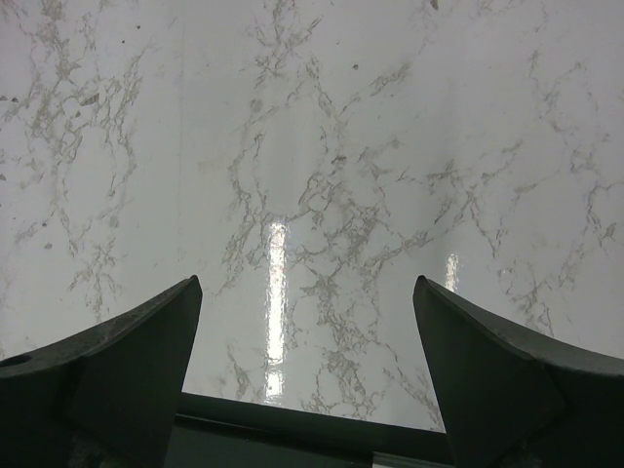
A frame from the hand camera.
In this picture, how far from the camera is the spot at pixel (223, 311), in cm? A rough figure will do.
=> about 37cm
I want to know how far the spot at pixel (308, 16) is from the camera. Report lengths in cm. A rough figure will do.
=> about 34cm
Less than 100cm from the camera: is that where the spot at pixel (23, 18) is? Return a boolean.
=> true
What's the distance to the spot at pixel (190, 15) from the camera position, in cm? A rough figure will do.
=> about 37cm
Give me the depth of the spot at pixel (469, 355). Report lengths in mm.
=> about 98mm
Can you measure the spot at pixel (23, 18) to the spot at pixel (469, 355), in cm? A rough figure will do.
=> about 57cm
